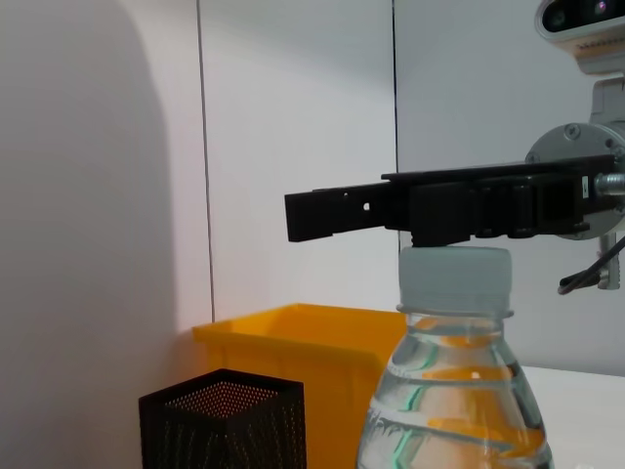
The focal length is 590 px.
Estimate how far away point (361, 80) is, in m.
0.770
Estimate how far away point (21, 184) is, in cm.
39.8
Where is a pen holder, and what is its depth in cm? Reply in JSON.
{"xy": [220, 421], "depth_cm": 31.4}
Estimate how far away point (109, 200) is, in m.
0.454
